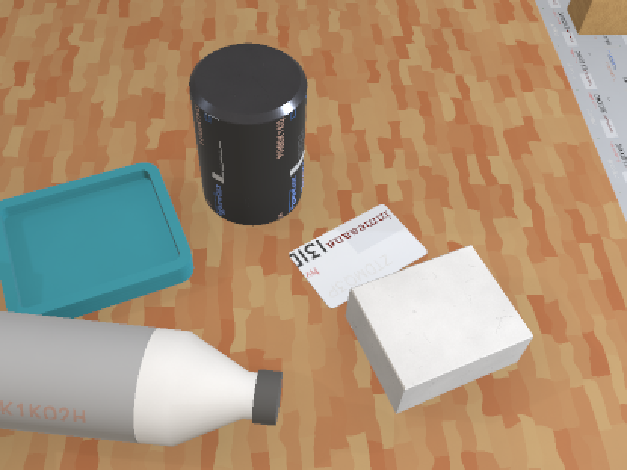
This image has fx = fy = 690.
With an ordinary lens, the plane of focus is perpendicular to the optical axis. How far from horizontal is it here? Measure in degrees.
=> 36
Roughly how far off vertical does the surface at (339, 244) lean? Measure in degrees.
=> 90
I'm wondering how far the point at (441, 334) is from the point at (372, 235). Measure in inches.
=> 4.4
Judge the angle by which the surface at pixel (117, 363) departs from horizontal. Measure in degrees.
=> 6
